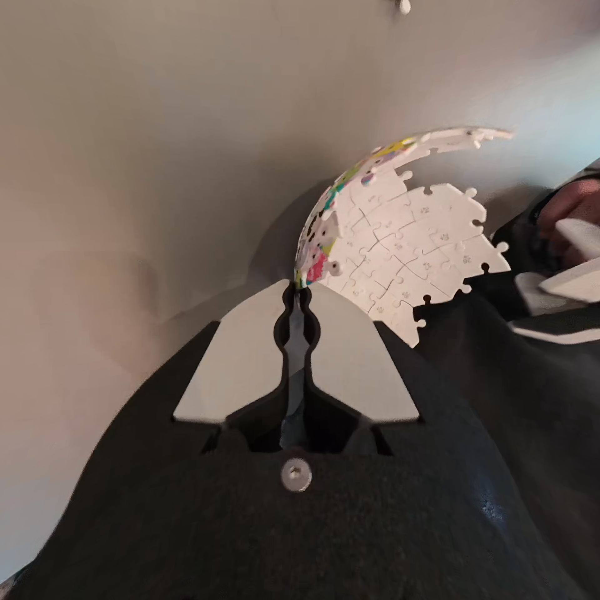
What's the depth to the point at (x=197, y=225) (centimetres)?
13.1
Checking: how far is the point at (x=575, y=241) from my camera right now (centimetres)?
15.3
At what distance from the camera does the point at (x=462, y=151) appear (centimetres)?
20.2
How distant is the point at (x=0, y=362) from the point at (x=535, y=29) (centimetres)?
38.6
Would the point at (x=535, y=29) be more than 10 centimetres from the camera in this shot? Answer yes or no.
Yes
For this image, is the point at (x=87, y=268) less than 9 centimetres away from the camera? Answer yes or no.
No
